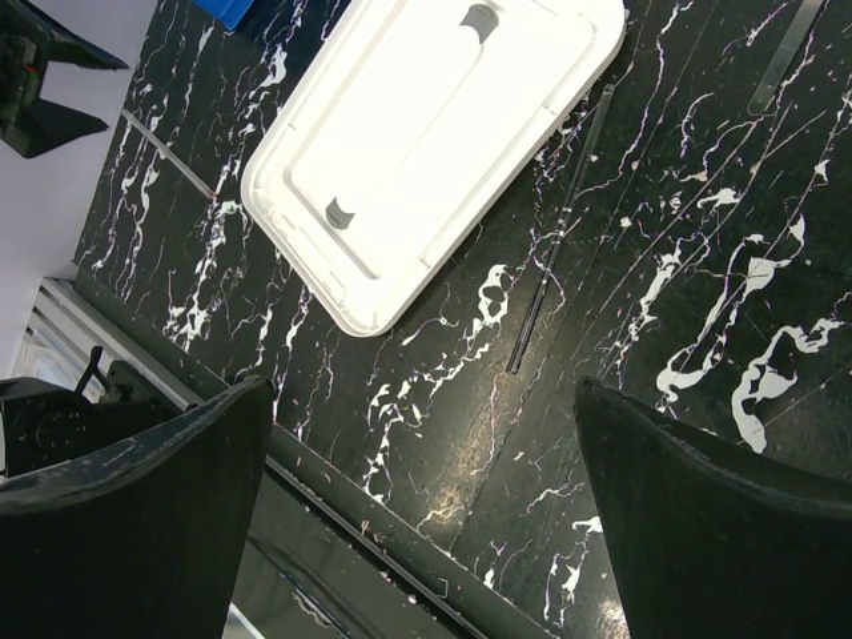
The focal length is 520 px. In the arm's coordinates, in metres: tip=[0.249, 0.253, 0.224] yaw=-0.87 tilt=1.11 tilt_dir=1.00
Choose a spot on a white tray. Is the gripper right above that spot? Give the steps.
White tray: pixel (427, 100)
Where the gripper would land: (596, 399)
Error right in the image ~ -0.109 m
Error up in the image ~ 0.229 m
Image right, in the arm's axes = (cos(yaw), sin(yaw)) = (cos(-0.87), sin(-0.87)) = (0.645, -0.764)
Image up, in the arm's axes = (-sin(yaw), cos(yaw)) = (0.764, 0.645)
Move = error right * image right + error up * image up = -0.109 * (0.645, -0.764) + 0.229 * (0.764, 0.645) = (0.105, 0.231) m
Goal = tip + move = (0.249, 0.253) + (0.105, 0.231) = (0.354, 0.484) m
Length of the move = sqrt(0.105**2 + 0.231**2) = 0.254 m
Lined up (within 0.02 m)? 0.254 >= 0.02, so no
